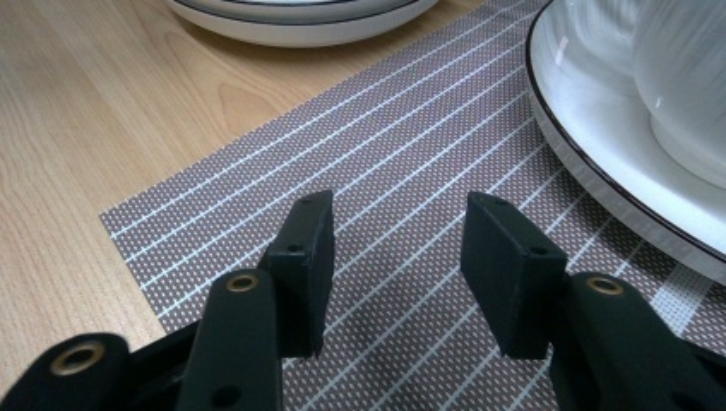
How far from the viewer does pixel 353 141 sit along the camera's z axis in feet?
0.525

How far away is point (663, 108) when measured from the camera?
0.120m

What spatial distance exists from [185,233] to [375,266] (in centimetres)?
7.0

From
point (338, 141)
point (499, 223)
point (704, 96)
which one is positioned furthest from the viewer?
point (338, 141)

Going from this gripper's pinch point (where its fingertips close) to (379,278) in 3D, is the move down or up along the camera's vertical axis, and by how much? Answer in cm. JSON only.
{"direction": "down", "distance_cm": 1.8}

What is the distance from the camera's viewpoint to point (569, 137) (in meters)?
0.117

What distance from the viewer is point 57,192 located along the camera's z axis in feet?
0.473

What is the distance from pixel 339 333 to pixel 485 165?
0.292 ft

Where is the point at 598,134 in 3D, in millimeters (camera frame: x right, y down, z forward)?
(97, -29, 151)

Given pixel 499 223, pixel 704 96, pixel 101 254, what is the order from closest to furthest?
pixel 499 223 < pixel 704 96 < pixel 101 254

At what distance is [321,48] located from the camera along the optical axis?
0.649 ft

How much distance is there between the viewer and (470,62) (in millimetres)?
192

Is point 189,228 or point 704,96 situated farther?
point 189,228

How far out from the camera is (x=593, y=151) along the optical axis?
0.478 feet

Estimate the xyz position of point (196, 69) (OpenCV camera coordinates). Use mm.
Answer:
(-84, -68, 187)

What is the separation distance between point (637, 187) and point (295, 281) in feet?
0.436

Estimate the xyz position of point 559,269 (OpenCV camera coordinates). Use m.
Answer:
(0.036, 0.012, 0.068)

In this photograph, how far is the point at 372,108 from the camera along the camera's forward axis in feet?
0.562

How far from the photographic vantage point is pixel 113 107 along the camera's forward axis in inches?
6.74

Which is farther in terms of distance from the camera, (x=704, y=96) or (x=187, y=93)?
(x=187, y=93)

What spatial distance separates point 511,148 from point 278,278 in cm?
12.4

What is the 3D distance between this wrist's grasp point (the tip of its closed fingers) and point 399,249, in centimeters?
2.2

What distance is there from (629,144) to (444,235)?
0.086 m

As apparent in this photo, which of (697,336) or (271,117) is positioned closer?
(697,336)

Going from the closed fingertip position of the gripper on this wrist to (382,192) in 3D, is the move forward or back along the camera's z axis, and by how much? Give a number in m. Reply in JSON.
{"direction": "forward", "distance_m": 0.033}

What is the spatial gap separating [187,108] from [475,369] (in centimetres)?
15.9

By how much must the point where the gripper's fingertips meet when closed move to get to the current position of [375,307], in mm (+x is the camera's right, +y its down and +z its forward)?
(-4, 26, 7)
